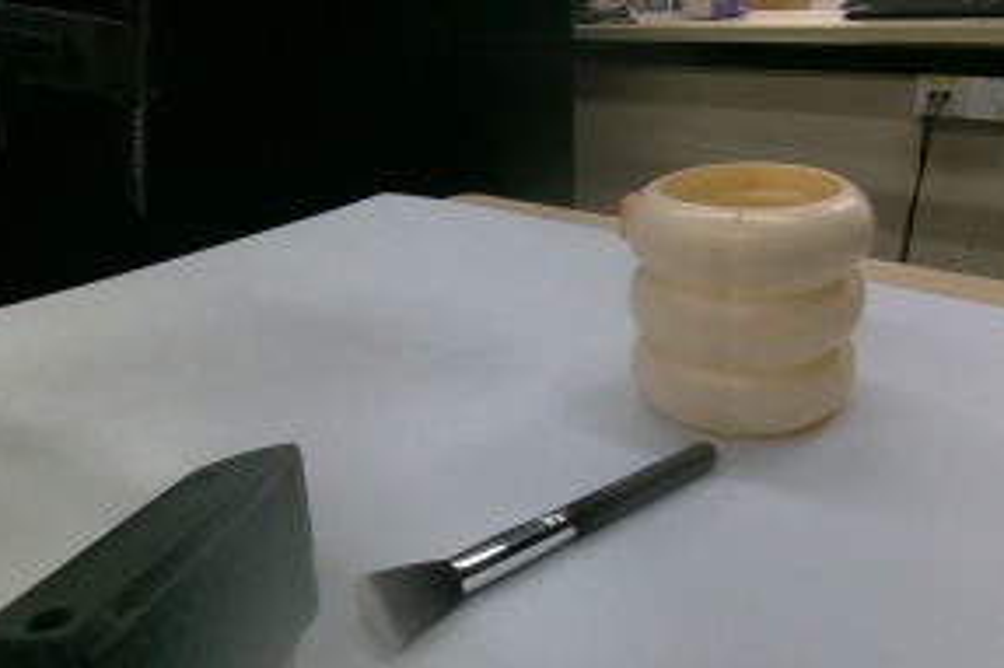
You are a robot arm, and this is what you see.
The cream ribbed holder near 750,236: how wide?
About 9.6 cm.
What's the camera depth reading for the brush near 414,592?
About 24.0 cm.
Report the depth value at the cream ribbed holder near 750,236.
About 28.0 cm.
